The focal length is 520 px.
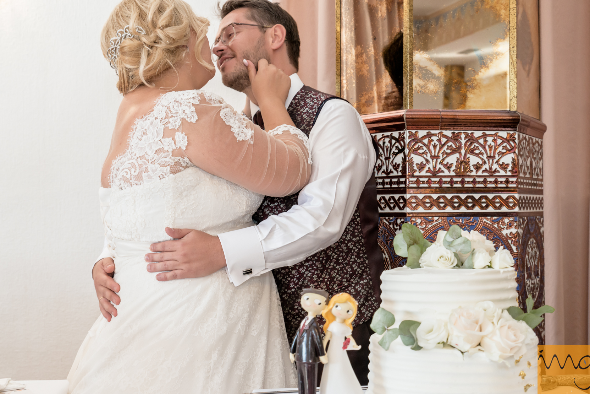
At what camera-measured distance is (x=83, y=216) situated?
2.49 meters

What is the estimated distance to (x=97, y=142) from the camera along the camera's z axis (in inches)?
99.1

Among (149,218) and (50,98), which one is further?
(50,98)

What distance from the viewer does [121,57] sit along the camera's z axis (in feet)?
4.80

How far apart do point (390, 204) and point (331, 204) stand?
0.37 metres

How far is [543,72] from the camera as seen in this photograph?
237 centimetres

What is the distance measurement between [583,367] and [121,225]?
1.26 metres

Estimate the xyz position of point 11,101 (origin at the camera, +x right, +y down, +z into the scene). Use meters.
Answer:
(-1.35, -0.45, 2.46)

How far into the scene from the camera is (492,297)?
0.91 m

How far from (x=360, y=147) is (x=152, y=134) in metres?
0.70

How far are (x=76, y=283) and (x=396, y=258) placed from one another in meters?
1.57

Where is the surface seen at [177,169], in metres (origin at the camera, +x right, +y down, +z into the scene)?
(-0.32, -0.07, 1.40)

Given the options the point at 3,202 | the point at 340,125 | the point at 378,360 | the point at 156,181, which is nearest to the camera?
the point at 378,360

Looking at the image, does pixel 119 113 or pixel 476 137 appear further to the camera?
pixel 476 137

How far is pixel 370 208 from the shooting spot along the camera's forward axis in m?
1.90

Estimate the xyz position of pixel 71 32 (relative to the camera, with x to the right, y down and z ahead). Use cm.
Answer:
(-109, -80, 253)

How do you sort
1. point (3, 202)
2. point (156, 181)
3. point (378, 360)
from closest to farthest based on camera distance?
point (378, 360) < point (156, 181) < point (3, 202)

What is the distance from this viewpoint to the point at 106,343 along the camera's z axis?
1.39 m

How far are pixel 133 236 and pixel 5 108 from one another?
1.44 meters

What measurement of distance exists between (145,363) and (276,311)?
43 cm

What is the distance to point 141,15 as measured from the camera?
1477 mm

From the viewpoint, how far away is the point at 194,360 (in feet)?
4.47
